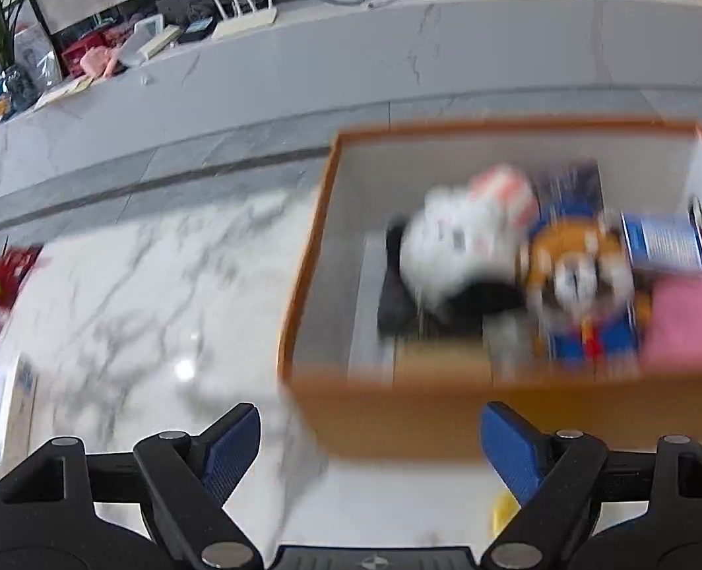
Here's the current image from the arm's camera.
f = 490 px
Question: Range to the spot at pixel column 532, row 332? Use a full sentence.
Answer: The picture puts the spot at pixel column 532, row 332 at a depth of 286mm.

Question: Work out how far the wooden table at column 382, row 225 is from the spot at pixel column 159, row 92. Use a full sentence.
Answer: I don't see any wooden table in this image.

